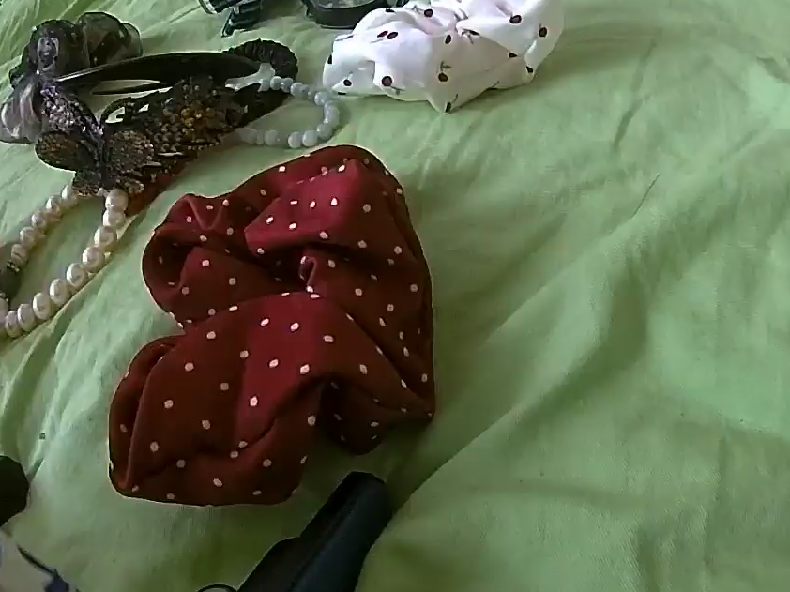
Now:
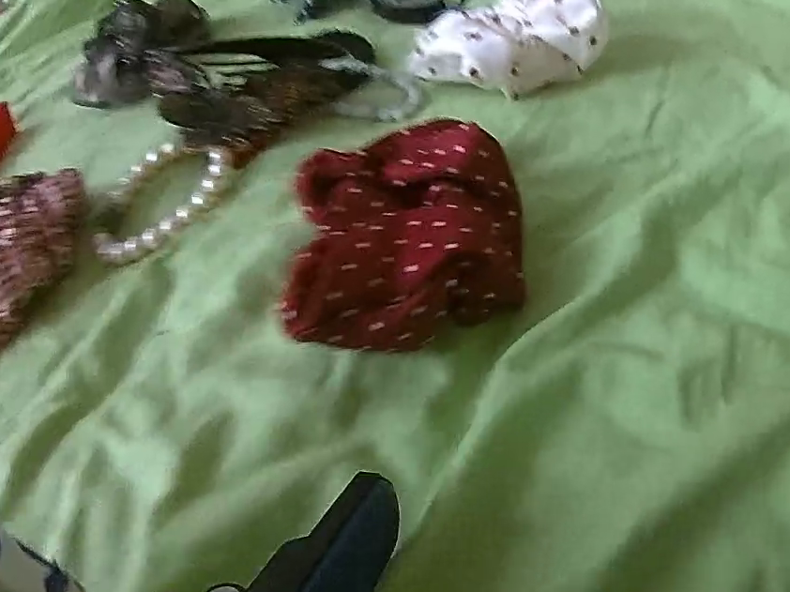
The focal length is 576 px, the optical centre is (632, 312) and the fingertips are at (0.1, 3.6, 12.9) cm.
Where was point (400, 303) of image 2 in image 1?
[242, 450]
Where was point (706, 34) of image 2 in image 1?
[693, 20]
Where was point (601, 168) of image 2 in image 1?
[552, 201]
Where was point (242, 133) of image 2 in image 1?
[134, 173]
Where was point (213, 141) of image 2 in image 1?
[106, 184]
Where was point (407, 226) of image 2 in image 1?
[260, 326]
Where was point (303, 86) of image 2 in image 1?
[199, 112]
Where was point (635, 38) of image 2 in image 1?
[605, 28]
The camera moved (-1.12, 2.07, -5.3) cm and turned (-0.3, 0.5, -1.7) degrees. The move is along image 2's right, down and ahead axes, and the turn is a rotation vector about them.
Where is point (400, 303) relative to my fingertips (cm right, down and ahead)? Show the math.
Match in image 1: (242, 450)
Lens distortion: too large to triangulate
Depth ≈ 13.5 cm
Right of the camera ≈ -5.8 cm
Down from the camera ≈ -0.2 cm
Offset = (right, down, depth) − fingertips = (-5.8, -0.2, 13.5) − (0.1, 3.6, 12.9) = (-5.9, -3.8, 0.6) cm
If I closed now, would that point be between the fingertips? no
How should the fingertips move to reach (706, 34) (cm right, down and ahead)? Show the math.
Match in image 1: (693, 20)
Lens distortion: too large to triangulate
Depth ≈ 28.2 cm
Right of the camera ≈ 4.0 cm
Down from the camera ≈ -15.0 cm
Offset = (right, down, depth) − fingertips = (4.0, -15.0, 28.2) − (0.1, 3.6, 12.9) = (3.9, -18.6, 15.3) cm
If I closed now, would that point be between the fingertips? no
